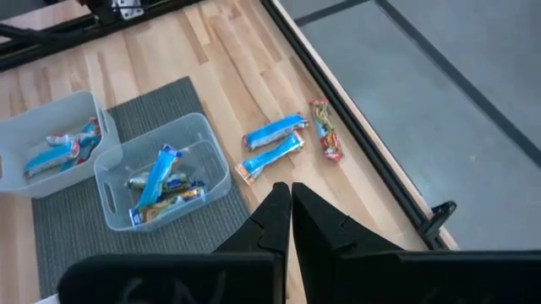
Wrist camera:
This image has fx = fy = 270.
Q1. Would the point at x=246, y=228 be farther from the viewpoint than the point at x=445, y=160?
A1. Nope

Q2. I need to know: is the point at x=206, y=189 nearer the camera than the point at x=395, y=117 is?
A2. Yep

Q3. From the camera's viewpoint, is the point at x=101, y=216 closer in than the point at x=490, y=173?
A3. Yep

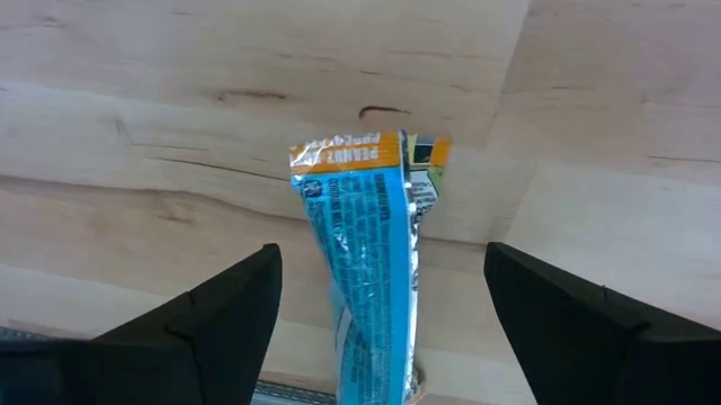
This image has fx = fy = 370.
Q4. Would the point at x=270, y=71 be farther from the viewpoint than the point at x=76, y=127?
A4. Nope

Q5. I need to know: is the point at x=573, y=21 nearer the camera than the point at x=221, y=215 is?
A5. Yep

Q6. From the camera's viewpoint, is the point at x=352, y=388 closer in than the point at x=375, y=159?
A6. Nope

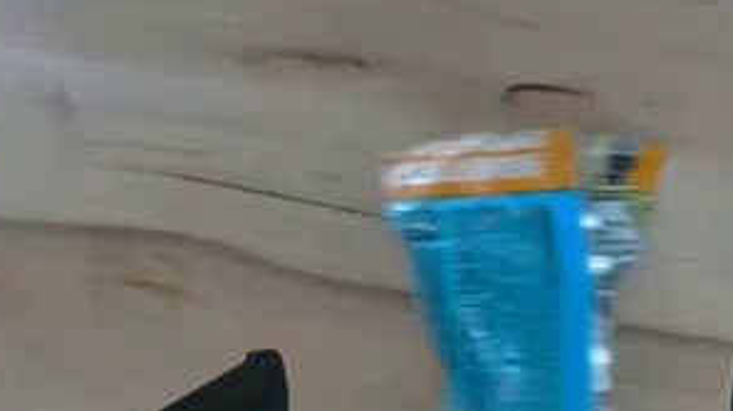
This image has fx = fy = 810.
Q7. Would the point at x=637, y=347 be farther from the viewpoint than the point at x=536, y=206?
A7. Yep

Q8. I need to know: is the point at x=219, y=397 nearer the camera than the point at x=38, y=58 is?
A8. Yep

